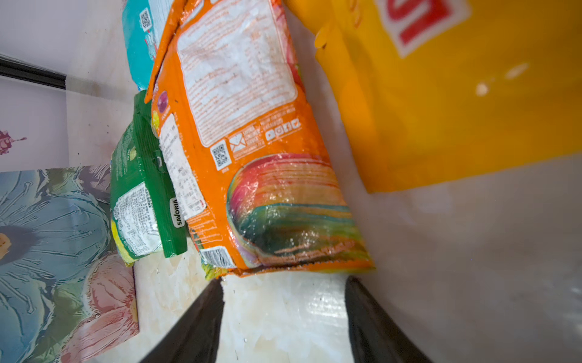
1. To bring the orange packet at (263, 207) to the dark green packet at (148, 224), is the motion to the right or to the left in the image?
Left
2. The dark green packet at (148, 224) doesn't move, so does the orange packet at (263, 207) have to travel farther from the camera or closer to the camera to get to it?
Farther
